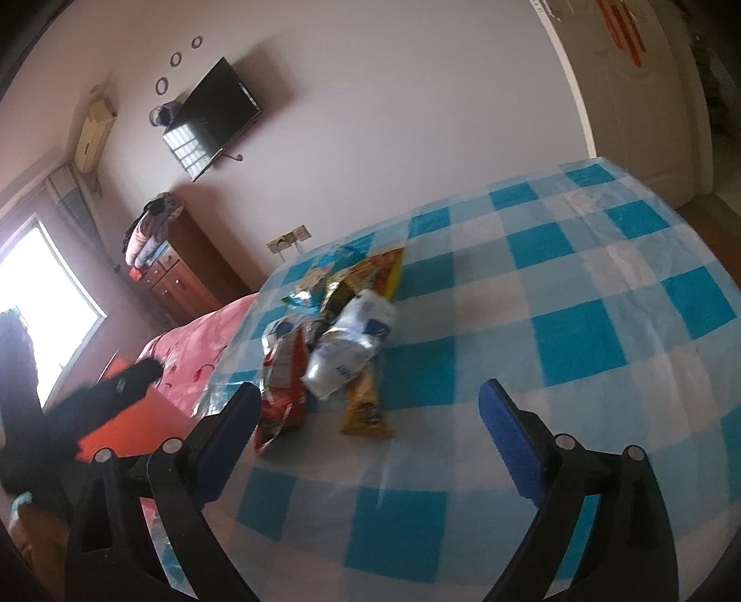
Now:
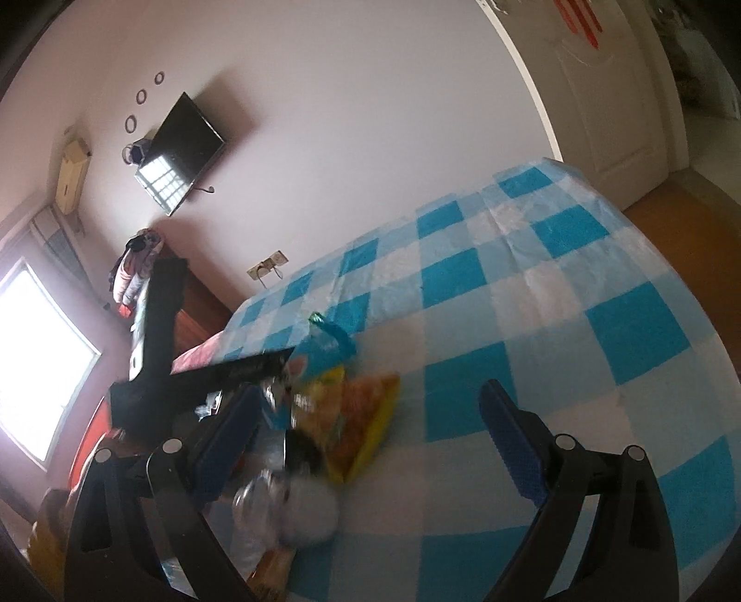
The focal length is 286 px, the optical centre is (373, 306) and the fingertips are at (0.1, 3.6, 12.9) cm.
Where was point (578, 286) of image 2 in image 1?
[652, 262]
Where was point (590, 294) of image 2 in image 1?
[663, 269]
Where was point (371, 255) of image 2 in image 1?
[444, 221]
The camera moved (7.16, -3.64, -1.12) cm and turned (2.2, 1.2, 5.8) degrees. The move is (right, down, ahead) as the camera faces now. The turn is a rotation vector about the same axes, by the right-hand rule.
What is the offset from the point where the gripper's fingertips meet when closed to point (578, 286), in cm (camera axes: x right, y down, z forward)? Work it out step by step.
Match in image 1: (652, 262)
Lens distortion: too large to triangulate
Estimated depth ~ 15.6 cm
Right of the camera ~ 13.8 cm
Down from the camera ~ -1.4 cm
Offset = (right, down, depth) - fingertips = (13.8, -1.4, 15.6) - (0.1, 3.6, 12.9) = (13.7, -5.0, 2.7) cm
Would closing now pinch that exact spot? no
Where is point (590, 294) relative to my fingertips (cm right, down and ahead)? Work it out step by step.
Match in image 1: (663, 269)
Lens distortion: too large to triangulate
Estimated depth ~ 14.5 cm
Right of the camera ~ 14.0 cm
Down from the camera ~ -0.8 cm
Offset = (right, down, depth) - fingertips = (14.0, -0.8, 14.5) - (0.1, 3.6, 12.9) = (13.9, -4.4, 1.6) cm
Would closing now pinch that exact spot? no
